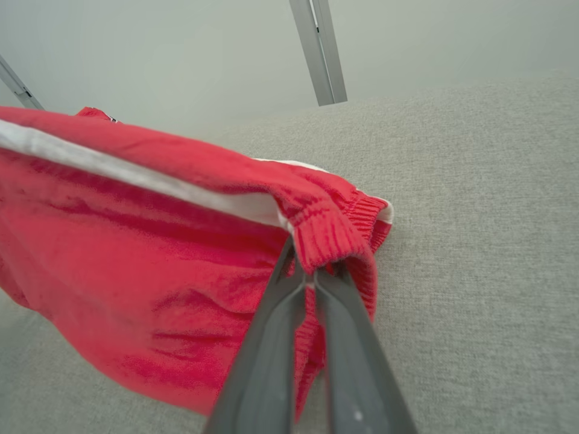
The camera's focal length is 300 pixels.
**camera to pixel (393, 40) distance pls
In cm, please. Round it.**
57 cm

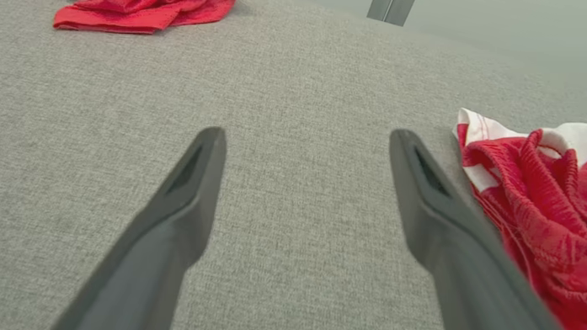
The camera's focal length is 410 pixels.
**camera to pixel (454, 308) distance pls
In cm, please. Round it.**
7 cm

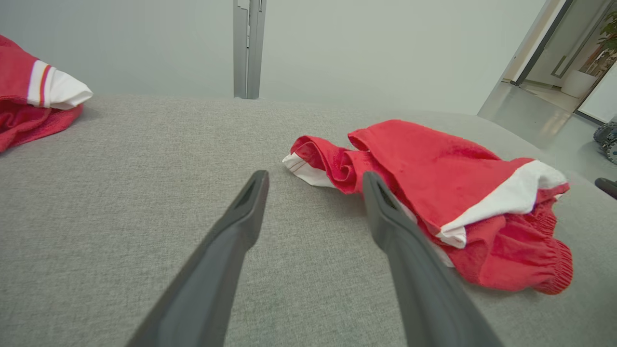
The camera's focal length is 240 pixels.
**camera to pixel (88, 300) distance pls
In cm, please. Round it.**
13 cm

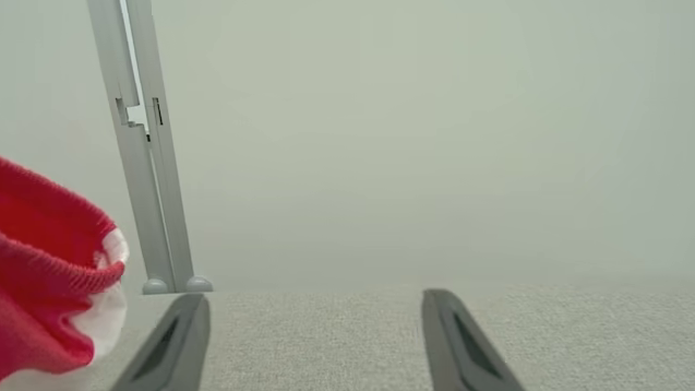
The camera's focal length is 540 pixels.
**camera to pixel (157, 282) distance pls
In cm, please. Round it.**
78 cm

